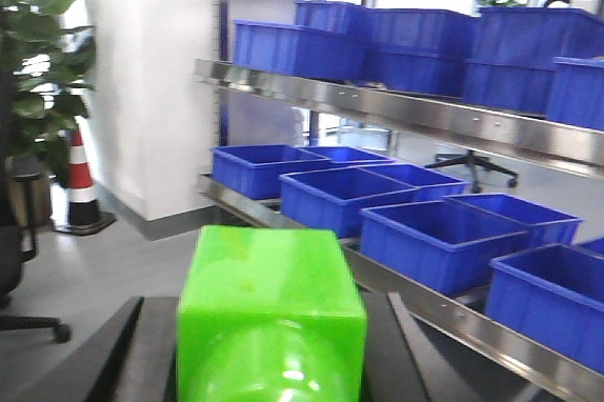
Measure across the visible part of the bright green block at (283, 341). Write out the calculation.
Physical size ≈ 3.1 cm
Edges: (177, 340), (364, 342)
Size in the image = √((364 - 177)² + (342 - 340)²) = 187 px
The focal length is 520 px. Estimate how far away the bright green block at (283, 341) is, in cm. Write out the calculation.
Distance from the camera = focal length × physical size / size in the image = 520 × 3.1 / 187 = 8.6 cm
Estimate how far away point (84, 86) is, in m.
2.55
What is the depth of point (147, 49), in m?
2.22
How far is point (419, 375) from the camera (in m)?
0.09
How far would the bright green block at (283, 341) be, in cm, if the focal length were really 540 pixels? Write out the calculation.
Distance from the camera = focal length × physical size / size in the image = 540 × 3.1 / 187 = 9.0 cm
